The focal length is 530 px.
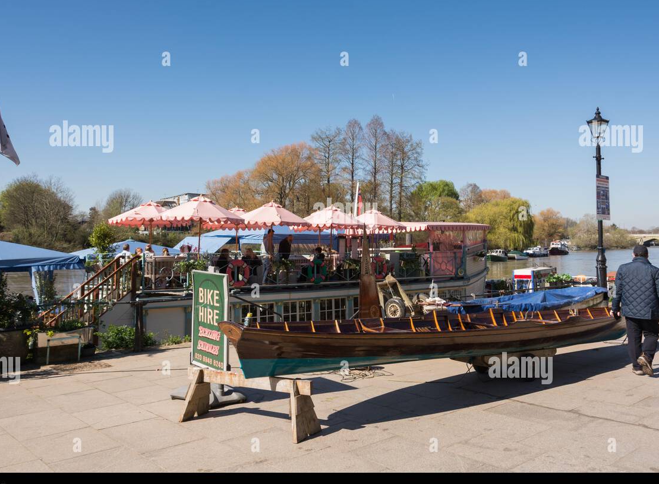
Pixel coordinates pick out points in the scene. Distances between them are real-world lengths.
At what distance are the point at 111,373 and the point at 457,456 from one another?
22.3 feet

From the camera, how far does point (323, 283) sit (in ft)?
59.7

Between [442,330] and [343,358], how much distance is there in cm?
169

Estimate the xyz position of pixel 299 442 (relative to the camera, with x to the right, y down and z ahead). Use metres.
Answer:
(-0.33, 2.20, 5.83)

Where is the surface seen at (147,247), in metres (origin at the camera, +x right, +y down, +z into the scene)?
(-6.45, 0.19, 18.92)

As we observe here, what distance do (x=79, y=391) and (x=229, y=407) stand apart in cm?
265

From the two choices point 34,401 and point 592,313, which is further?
point 592,313

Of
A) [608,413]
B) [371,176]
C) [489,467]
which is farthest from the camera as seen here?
[371,176]

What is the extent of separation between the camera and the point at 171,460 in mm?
5352

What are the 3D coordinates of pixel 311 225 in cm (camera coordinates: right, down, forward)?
(-64, -59, 1926)

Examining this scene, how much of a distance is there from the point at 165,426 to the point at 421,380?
4209 mm

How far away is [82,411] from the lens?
7214mm

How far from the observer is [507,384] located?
837cm

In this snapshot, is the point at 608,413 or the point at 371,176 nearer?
the point at 608,413

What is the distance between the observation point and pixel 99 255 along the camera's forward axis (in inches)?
781

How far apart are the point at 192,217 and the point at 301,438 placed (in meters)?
11.1

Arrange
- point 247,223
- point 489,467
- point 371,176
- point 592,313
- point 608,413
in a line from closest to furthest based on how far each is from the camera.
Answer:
point 489,467 < point 608,413 < point 592,313 < point 247,223 < point 371,176

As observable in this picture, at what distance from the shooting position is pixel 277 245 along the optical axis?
27656mm

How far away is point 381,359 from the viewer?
22.3 feet

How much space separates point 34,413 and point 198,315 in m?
2.51

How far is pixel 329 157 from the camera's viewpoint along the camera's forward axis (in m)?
43.0

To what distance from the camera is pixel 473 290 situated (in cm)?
2408

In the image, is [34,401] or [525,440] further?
[34,401]
